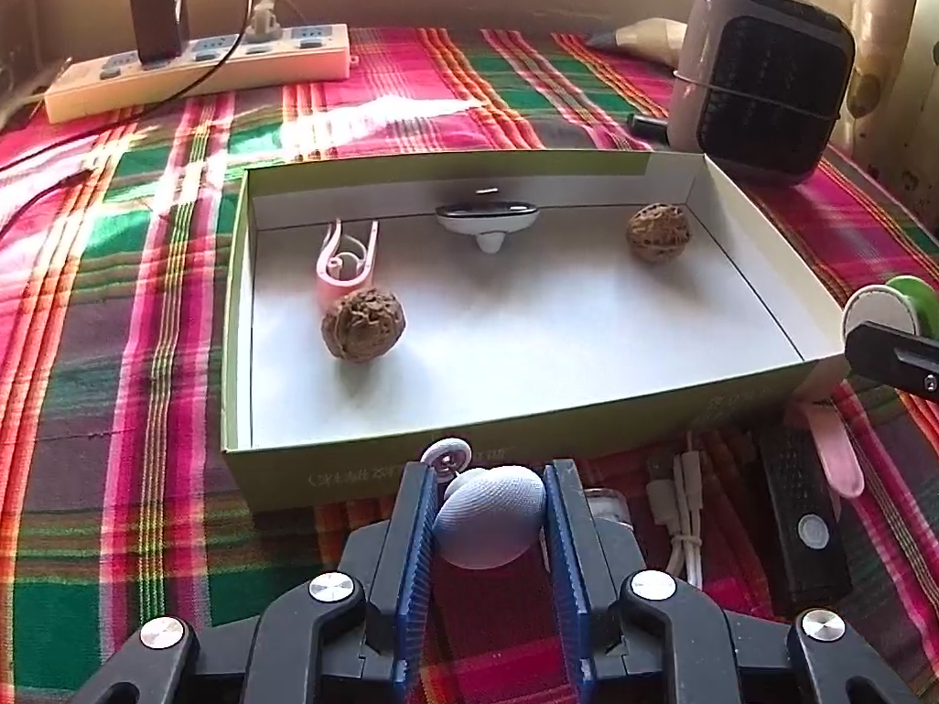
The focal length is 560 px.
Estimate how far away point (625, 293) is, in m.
0.249
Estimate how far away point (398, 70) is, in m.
0.411
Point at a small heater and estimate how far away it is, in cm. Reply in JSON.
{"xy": [763, 70], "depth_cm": 28.9}
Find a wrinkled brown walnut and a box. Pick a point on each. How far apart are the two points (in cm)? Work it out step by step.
Wrinkled brown walnut: pixel (361, 326), depth ≈ 18.9 cm
Box: pixel (550, 346), depth ≈ 22.2 cm
Difference in the image plane ≈ 6.8 cm
Depth difference = 22.2 - 18.9 = 3.3 cm
Distance = √(difference in the image plane² + depth difference²) = √(6.8² + 3.3²) = 7.6 cm
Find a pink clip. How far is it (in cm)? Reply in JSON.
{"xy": [835, 449], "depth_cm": 17.5}
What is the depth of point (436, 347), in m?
0.213
